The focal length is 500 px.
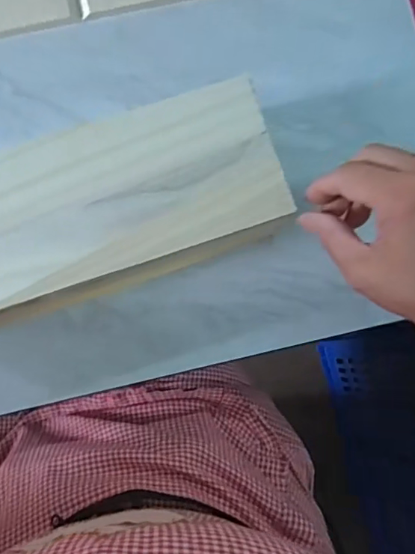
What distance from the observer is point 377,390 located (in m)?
0.893

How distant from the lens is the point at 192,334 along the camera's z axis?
0.391m

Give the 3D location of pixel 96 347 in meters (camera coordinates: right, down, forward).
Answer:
(-0.085, 0.055, 0.376)

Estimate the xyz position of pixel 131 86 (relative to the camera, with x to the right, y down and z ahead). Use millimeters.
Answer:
(-63, -153, 421)

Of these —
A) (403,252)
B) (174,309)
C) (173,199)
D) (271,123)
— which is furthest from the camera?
(271,123)

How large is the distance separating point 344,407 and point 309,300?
27.31 inches

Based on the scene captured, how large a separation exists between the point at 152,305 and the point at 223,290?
0.185ft

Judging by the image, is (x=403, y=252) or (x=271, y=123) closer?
(x=403, y=252)

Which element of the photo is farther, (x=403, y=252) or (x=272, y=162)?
(x=272, y=162)

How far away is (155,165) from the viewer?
343 mm

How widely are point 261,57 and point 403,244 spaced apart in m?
0.228

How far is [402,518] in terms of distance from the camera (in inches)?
34.61

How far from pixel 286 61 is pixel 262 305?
0.204m

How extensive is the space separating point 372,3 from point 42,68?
27.9cm

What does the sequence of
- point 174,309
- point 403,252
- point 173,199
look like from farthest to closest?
point 174,309 → point 173,199 → point 403,252

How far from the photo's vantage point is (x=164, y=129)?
1.136 feet

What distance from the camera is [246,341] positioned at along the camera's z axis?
1.297 ft

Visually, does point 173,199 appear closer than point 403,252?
No

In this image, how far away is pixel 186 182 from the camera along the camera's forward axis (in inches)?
13.50

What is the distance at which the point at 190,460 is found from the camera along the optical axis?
1.189 ft

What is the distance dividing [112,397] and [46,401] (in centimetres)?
7.3

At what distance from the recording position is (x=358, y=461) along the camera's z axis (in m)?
0.987

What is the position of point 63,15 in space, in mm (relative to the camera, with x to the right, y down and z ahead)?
(-118, -209, 418)
